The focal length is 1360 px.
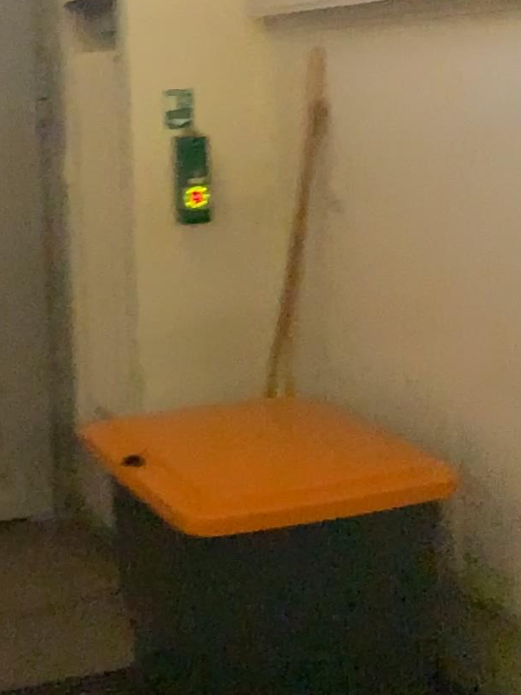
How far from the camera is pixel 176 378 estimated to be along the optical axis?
4204 millimetres

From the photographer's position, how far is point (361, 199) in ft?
12.0

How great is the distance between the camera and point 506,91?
294 centimetres

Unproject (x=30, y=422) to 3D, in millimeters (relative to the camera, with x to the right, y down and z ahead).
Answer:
(-806, 262, 4773)

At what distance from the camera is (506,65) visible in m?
2.93

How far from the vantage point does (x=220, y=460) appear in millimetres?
3051

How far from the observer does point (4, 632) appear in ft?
12.7

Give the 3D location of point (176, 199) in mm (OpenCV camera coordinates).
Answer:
(-251, -443, 4068)

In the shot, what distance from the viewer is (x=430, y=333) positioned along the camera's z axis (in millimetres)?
3371

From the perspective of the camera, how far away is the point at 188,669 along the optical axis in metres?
2.99

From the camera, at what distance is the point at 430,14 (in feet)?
10.6
